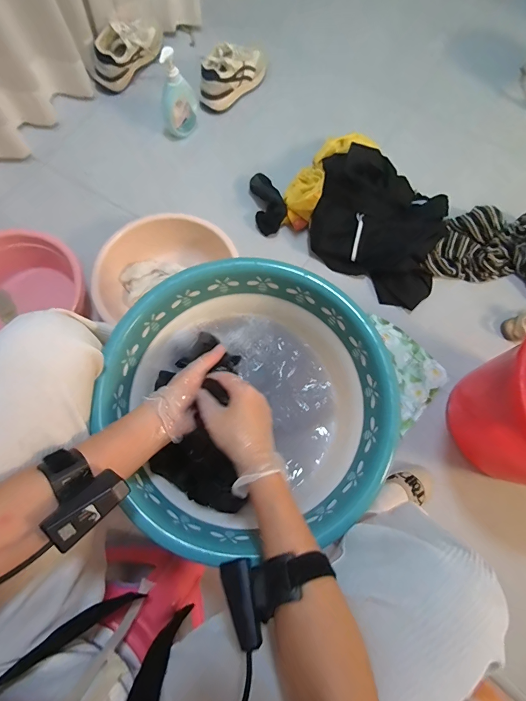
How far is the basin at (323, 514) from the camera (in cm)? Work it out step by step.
Edges: (90, 412), (399, 410)
Physical size ≈ 43.0 cm
Size in pixels = √((399 - 90)² + (412 - 410)²) = 309 px
Focal length ≈ 350 px
Distance = focal length · physical size / size in pixels = 350 · 43.0 / 309 = 48.7 cm
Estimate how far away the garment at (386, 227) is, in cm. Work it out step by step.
Edges: (352, 143), (413, 309)
Physical size ≈ 45.7 cm
Size in pixels = √((413 - 352)² + (309 - 143)²) = 177 px
Distance = focal length · physical size / size in pixels = 350 · 45.7 / 177 = 90.4 cm
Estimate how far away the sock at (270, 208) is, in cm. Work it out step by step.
Edges: (259, 172), (271, 236)
Physical size ≈ 17.4 cm
Size in pixels = √((271 - 259)² + (236 - 172)²) = 65 px
Distance = focal length · physical size / size in pixels = 350 · 17.4 / 65 = 93.7 cm
